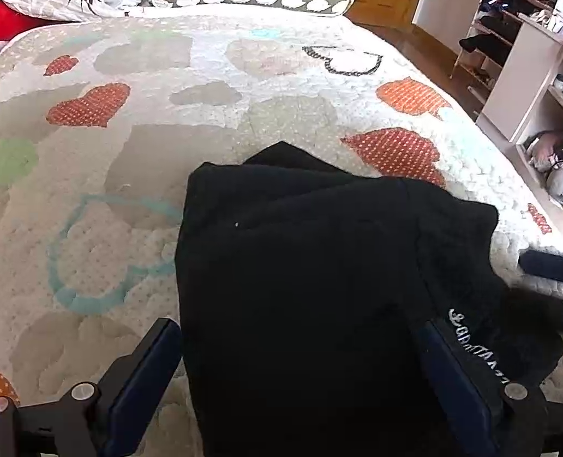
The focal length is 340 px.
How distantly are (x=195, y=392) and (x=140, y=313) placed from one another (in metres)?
0.063

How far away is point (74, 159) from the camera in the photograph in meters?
0.225

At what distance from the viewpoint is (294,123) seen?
11.05 inches

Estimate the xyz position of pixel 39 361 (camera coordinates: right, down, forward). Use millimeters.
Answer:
(-126, 68, 129)

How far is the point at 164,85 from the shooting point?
311 millimetres

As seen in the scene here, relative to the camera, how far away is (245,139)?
261 mm

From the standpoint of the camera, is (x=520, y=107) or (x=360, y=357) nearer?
(x=360, y=357)

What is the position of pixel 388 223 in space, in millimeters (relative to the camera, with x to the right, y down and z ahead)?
(47, -2, 145)

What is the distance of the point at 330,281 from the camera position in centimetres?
13.0

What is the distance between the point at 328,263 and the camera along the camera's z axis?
0.134 meters

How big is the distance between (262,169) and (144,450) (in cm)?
15.0

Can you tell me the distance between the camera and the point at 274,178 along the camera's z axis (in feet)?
0.556

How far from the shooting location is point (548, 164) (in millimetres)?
1095

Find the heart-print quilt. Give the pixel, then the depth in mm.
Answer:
[109,200], 204 mm

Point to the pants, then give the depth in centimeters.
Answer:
(317, 325), 12.1 centimeters

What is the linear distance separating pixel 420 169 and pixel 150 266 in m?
0.221

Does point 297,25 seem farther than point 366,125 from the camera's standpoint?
Yes

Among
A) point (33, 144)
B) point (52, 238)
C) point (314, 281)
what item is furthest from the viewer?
point (33, 144)

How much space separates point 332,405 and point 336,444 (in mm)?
16
